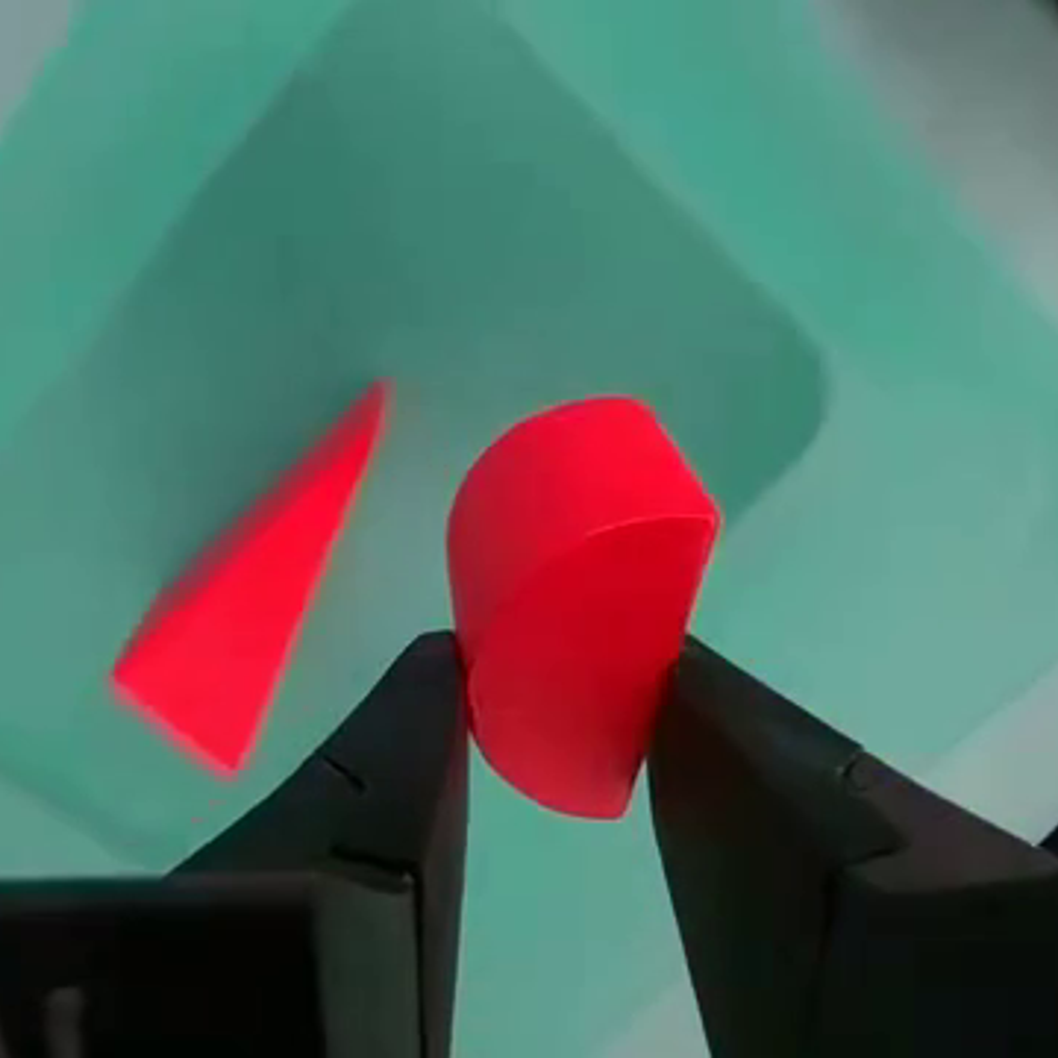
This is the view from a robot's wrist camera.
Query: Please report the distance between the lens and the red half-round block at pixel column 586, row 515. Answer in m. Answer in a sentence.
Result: Measured from the camera, the red half-round block at pixel column 586, row 515 is 0.087 meters away.
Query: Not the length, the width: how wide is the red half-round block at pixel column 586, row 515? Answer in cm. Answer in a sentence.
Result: The red half-round block at pixel column 586, row 515 has a width of 2.4 centimeters.
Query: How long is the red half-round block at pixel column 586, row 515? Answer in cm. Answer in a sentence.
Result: From one end to the other, the red half-round block at pixel column 586, row 515 is roughly 4.1 centimeters.
